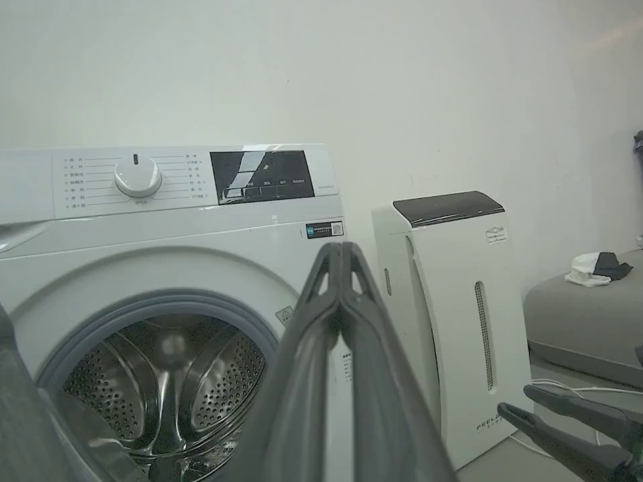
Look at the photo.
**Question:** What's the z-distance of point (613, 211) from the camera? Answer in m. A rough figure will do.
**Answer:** 1.65 m.

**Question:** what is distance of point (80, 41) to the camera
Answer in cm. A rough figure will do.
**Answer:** 86 cm.

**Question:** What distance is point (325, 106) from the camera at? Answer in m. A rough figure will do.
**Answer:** 1.09 m.

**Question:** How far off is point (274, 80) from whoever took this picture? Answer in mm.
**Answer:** 1033 mm.

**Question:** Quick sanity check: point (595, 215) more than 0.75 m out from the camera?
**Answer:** Yes.

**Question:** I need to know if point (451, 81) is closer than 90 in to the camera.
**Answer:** Yes.

